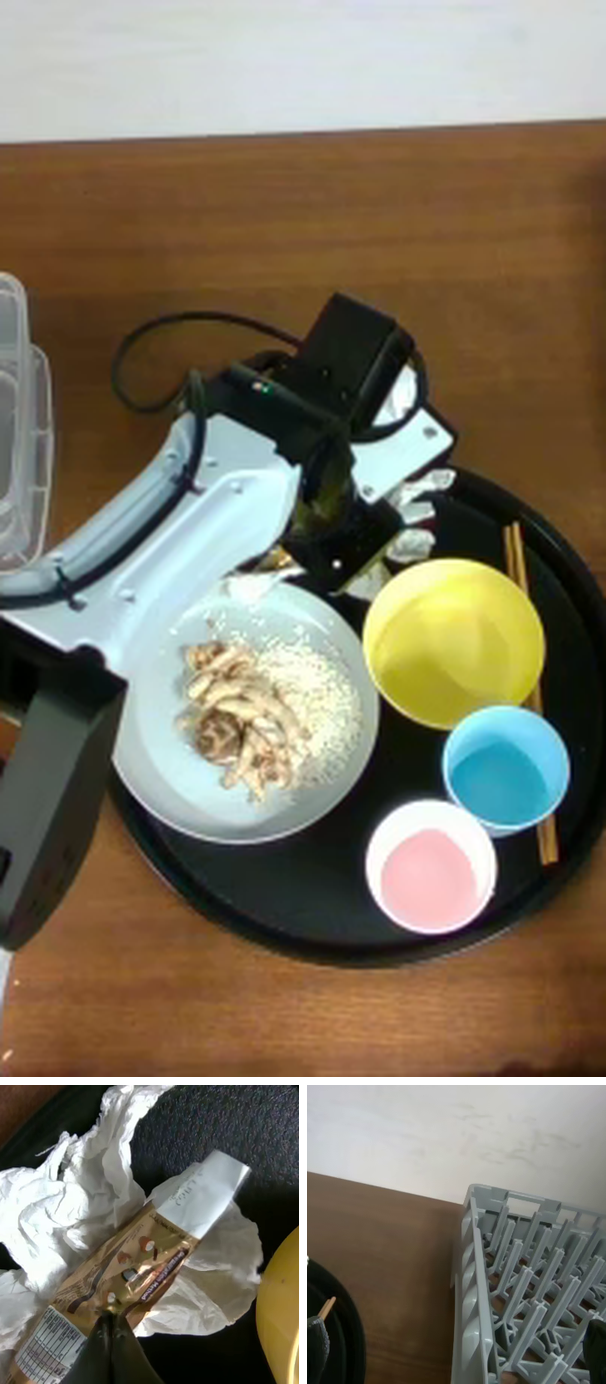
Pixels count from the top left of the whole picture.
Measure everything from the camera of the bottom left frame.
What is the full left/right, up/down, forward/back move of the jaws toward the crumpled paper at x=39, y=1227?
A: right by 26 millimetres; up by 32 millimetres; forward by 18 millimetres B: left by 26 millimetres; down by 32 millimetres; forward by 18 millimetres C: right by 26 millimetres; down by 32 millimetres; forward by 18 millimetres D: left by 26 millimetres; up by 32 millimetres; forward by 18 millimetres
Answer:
D
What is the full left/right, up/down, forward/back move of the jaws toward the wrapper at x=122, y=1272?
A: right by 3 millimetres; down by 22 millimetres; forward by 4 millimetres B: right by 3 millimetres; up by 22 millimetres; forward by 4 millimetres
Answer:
B
